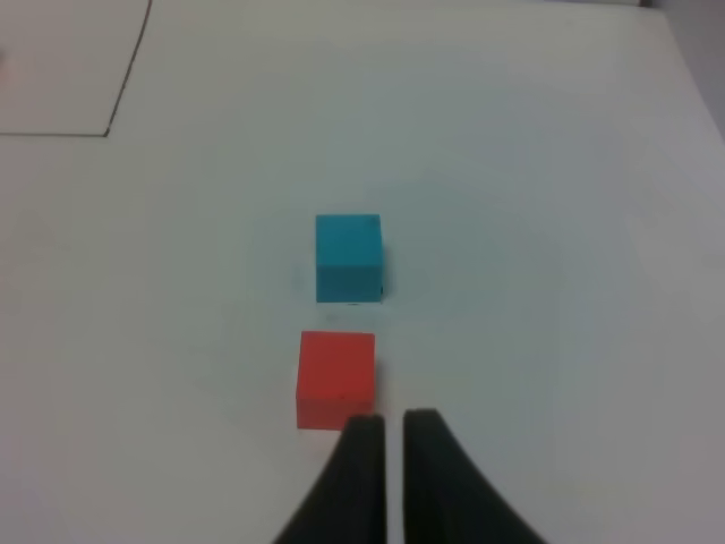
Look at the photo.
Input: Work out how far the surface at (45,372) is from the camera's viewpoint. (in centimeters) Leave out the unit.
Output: 39.8
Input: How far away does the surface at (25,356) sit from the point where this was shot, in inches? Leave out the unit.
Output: 15.9
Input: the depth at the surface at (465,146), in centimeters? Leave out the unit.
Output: 54.7
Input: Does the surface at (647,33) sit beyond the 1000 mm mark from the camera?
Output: no
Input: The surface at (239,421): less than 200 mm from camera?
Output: no
